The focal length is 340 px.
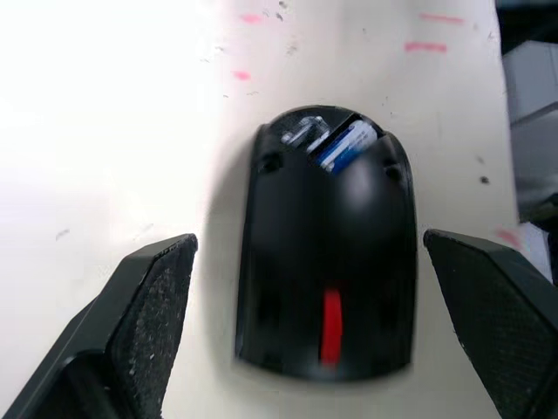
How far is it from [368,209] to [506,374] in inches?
2.29

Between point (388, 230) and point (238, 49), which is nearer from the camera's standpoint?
point (388, 230)

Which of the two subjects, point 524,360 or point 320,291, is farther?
point 320,291

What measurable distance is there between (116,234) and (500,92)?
177 mm

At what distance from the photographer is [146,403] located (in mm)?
63

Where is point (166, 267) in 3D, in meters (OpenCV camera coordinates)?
(-0.025, 0.013, 0.078)

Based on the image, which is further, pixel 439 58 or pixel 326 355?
pixel 439 58

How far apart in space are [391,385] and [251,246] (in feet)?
0.21

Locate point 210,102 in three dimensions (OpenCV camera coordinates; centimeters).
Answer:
(-3.0, -4.7, 15.0)

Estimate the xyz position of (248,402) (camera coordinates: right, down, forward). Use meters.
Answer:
(-0.010, 0.062, 0.109)

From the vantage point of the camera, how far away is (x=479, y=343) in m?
0.07

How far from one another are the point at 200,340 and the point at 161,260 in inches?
1.99

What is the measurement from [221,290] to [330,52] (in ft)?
0.39

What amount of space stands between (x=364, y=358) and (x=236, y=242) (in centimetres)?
5.9

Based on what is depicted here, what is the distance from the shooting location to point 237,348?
0.11 m

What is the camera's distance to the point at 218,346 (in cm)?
11.5

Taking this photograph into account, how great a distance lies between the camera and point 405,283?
0.356ft

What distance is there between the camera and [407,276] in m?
0.11

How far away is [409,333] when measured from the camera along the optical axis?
10.6 centimetres

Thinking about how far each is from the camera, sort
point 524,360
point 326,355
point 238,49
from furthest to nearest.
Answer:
point 238,49 → point 326,355 → point 524,360

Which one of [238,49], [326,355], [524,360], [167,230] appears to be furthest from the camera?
[238,49]

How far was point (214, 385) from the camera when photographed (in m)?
0.11

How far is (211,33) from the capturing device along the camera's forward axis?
0.540 feet
